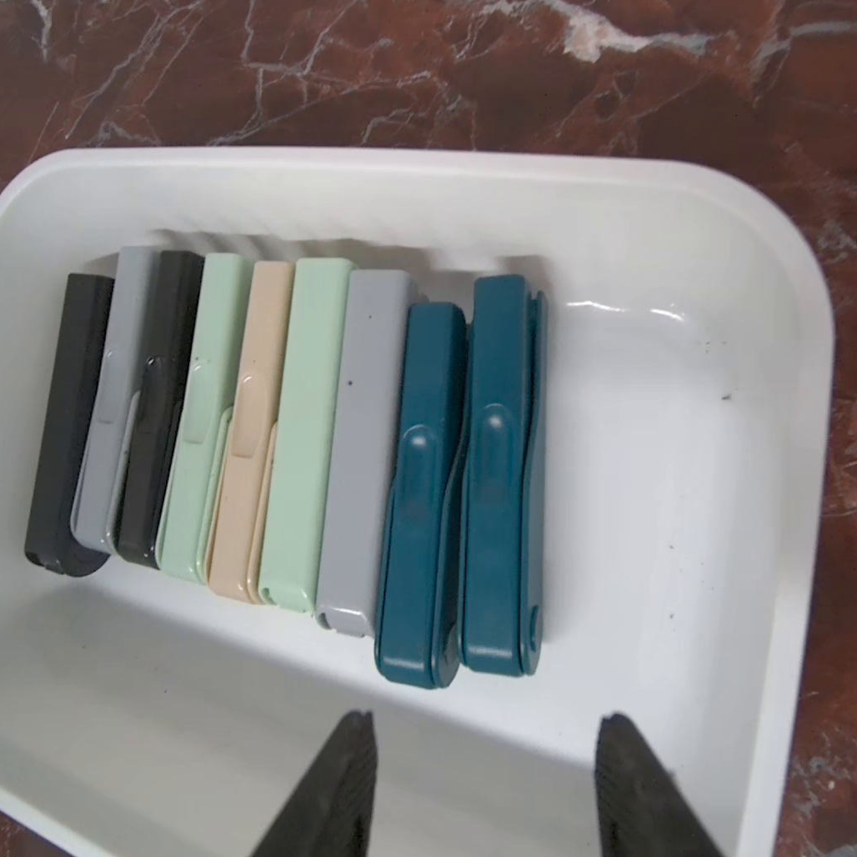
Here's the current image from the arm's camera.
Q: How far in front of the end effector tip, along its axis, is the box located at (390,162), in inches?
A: Approx. 5.9 in.
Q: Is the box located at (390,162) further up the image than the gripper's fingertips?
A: Yes.
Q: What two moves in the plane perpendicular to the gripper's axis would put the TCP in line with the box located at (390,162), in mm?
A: It's 33 mm to the left and 74 mm up.
